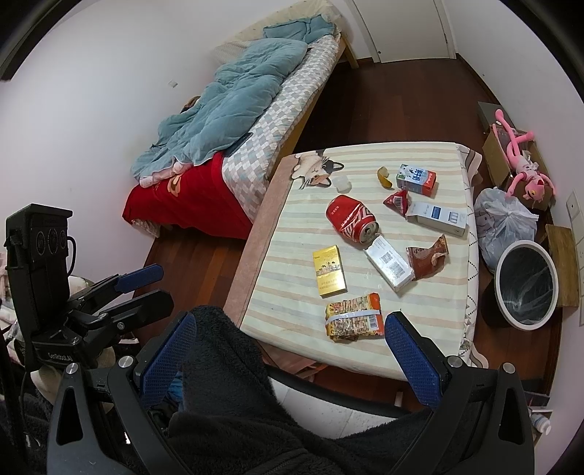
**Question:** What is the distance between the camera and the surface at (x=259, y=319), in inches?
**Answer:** about 19.9 in

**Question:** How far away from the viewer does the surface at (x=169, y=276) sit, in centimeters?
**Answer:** about 155.9 cm

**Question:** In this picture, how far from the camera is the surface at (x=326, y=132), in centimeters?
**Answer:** about 140.5 cm

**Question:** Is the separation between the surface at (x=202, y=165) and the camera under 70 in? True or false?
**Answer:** true

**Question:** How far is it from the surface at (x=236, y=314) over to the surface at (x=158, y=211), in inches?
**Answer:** about 43.9 in

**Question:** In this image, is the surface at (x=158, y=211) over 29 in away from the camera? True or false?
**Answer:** true

